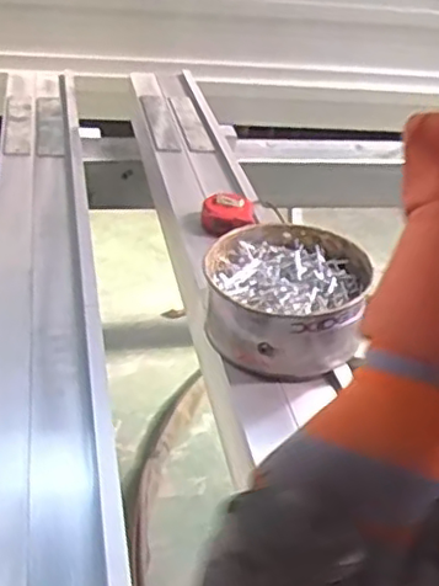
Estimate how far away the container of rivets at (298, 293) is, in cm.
75.9
